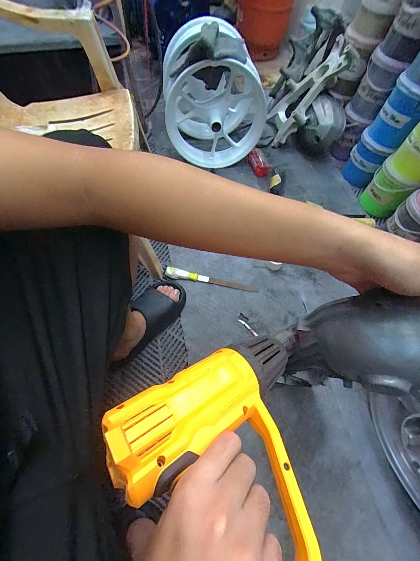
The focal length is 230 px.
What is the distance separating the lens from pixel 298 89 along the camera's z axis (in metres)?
0.947

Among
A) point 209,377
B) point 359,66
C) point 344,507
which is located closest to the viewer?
point 209,377

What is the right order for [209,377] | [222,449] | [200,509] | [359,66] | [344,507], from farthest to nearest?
[359,66], [344,507], [209,377], [222,449], [200,509]

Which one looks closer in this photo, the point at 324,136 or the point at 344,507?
the point at 344,507

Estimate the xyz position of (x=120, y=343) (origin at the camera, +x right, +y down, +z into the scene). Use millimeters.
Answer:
(-218, 154, 552)

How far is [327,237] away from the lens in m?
0.187

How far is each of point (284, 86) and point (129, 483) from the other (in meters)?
1.371

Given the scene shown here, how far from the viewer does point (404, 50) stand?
0.693 meters

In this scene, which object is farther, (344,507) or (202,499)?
(344,507)

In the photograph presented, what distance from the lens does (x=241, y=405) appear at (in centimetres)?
22.2

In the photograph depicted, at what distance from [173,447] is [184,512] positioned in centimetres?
4.3

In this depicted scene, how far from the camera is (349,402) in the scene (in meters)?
0.597

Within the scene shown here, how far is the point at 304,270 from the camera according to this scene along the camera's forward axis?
764 millimetres

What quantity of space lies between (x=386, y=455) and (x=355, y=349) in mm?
496

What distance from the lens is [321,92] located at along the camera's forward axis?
889mm

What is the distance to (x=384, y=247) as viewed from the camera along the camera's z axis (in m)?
0.179

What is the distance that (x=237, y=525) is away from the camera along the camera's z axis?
0.140m

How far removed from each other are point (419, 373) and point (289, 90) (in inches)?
46.21

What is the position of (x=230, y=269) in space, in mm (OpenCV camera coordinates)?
(68, -37, 765)

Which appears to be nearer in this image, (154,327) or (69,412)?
(69,412)

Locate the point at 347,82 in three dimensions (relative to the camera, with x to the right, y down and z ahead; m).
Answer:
(0.518, -0.747, 0.852)

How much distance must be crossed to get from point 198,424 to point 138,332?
16.07 inches

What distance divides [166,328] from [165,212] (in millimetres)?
509
